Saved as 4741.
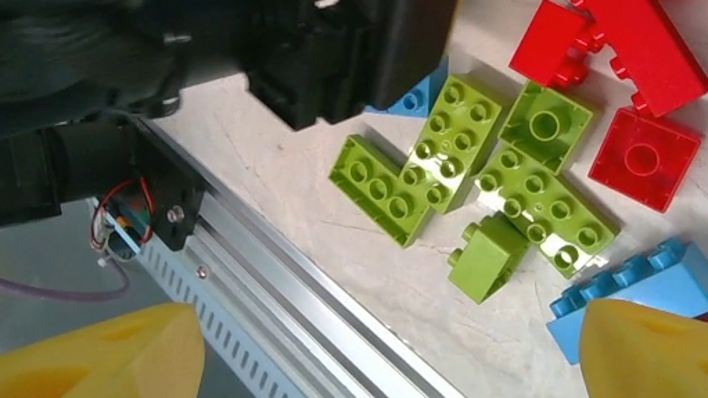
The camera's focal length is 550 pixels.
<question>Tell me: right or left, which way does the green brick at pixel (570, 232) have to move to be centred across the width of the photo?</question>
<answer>left</answer>
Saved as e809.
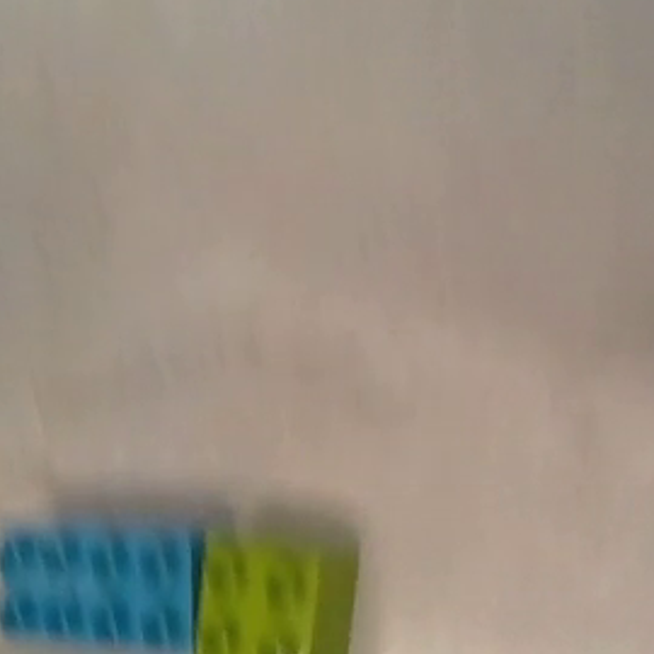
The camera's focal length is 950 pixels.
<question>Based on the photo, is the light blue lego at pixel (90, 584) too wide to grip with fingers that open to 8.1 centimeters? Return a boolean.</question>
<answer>false</answer>
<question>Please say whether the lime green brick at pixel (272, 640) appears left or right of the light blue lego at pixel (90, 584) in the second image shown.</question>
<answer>right</answer>
